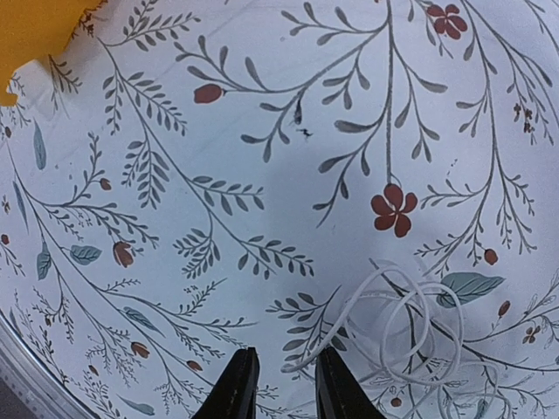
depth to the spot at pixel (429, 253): 0.104 meters
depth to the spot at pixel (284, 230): 0.109 meters
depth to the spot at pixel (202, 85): 0.100 meters
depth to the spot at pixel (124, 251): 0.121 meters
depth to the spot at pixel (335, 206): 0.104 meters
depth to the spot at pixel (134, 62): 0.101 meters
